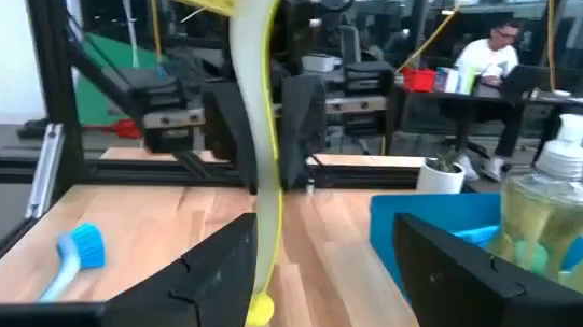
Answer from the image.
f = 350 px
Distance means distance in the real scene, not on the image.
Question: What's the distance between the spot at pixel (x=330, y=268) and the spot at pixel (x=398, y=37)? Roughly is fine.
Answer: Around 344 centimeters

Question: What's the distance to the spot at pixel (x=84, y=275) from the camera position? Roughly is fine.
Answer: Around 41 centimeters

Question: depth of the spot at pixel (x=556, y=18)
Roughly is fine.
Answer: Around 342 centimeters

Question: Can you measure the spot at pixel (x=556, y=18) to the spot at pixel (x=84, y=275)? Roughly is fine.
Answer: Around 447 centimeters

Question: Estimate the real-world distance between the spot at pixel (x=459, y=93) and the spot at pixel (x=335, y=207). Roughly is fine.
Answer: Around 201 centimeters

Question: the depth at the spot at pixel (x=459, y=93)? Roughly is fine.
Answer: Around 226 centimeters

Question: Determine whether the spot at pixel (x=335, y=207) is positioned farther from the camera than the spot at pixel (x=330, y=268). True or false?
Answer: True

Question: In this picture, how far from the camera is the spot at pixel (x=398, y=37)? Roughly is fine.
Answer: Around 343 centimeters

